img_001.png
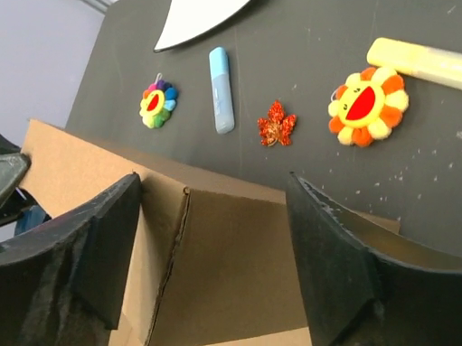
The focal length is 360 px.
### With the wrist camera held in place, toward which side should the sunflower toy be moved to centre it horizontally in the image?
left

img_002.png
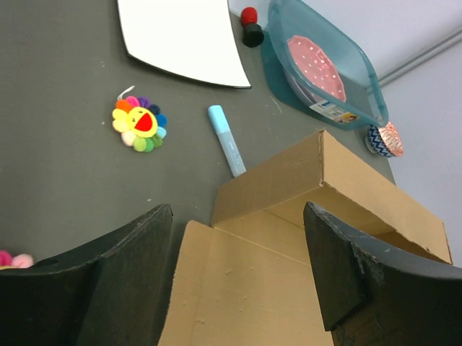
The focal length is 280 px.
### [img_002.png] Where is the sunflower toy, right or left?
left

